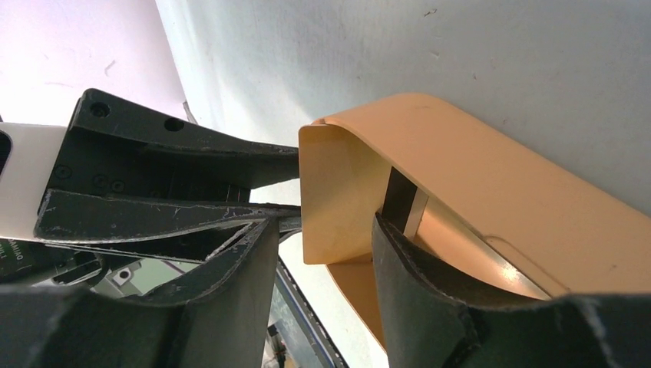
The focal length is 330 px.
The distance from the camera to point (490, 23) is 95 mm.
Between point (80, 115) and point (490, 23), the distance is 171 mm.
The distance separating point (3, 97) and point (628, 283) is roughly 847 mm.
